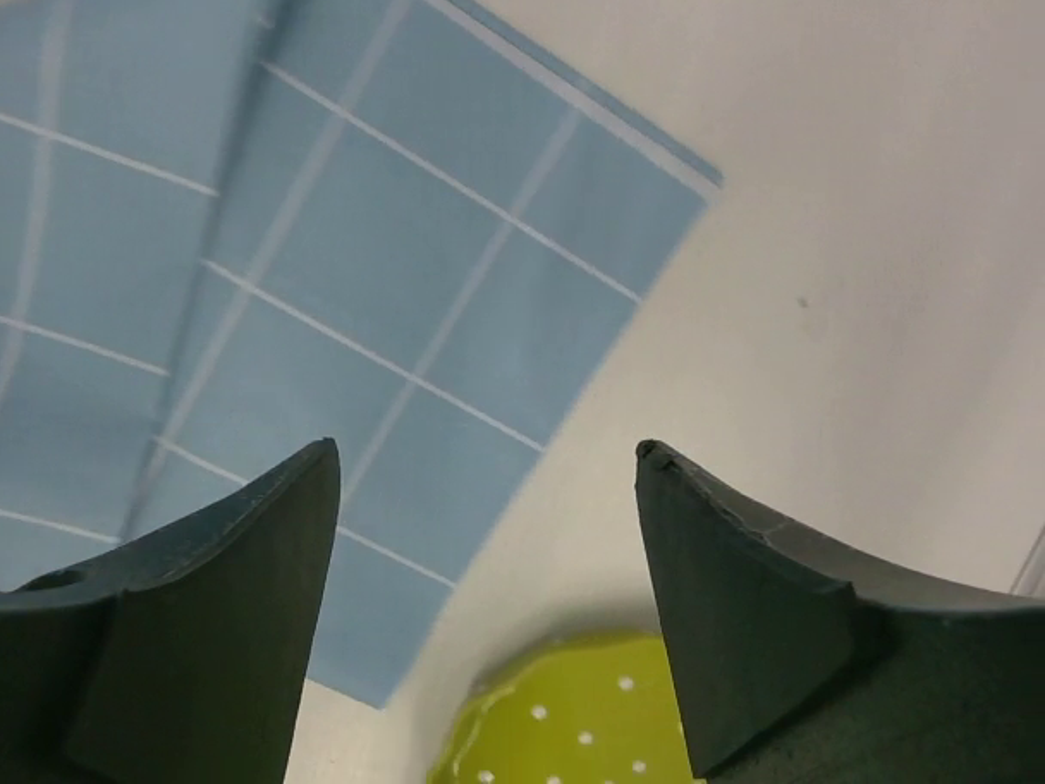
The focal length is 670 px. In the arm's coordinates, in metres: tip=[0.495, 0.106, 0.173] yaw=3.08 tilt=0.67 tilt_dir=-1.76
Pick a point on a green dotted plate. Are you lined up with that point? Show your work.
Green dotted plate: pixel (585, 710)
Going straight down, the gripper lands at: (453, 334)
Gap right in the picture ≈ 0.065 m
Gap up in the picture ≈ -0.199 m
Picture right, in the arm's axes = (cos(yaw), sin(yaw)) = (cos(3.08), sin(3.08)) = (-0.998, 0.062)
Picture up, in the arm's axes = (-sin(yaw), cos(yaw)) = (-0.062, -0.998)
Move = gap right · picture right + gap up · picture up = 0.065 · (-0.998, 0.062) + (-0.199) · (-0.062, -0.998) = (-0.053, 0.203) m
Target = tip + move = (0.495, 0.106) + (-0.053, 0.203) = (0.442, 0.309) m
Length of the move = √((-0.053)² + 0.203²) = 0.210 m
Lined up (within 0.02 m)? 0.210 ≥ 0.02, so no
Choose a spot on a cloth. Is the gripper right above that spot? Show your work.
Cloth: pixel (279, 207)
Going straight down, the gripper lands at: (453, 334)
Gap right in the picture ≈ -0.071 m
Gap up in the picture ≈ 0.055 m
Picture right, in the arm's axes = (cos(yaw), sin(yaw)) = (cos(3.08), sin(3.08)) = (-0.998, 0.062)
Picture up, in the arm's axes = (-sin(yaw), cos(yaw)) = (-0.062, -0.998)
Move = gap right · picture right + gap up · picture up = -0.071 · (-0.998, 0.062) + 0.055 · (-0.062, -0.998) = (0.067, -0.059) m
Target = tip + move = (0.495, 0.106) + (0.067, -0.059) = (0.562, 0.047) m
Length of the move = √(0.067² + (-0.059)²) = 0.089 m
Lined up (within 0.02 m)? 0.089 ≥ 0.02, so no
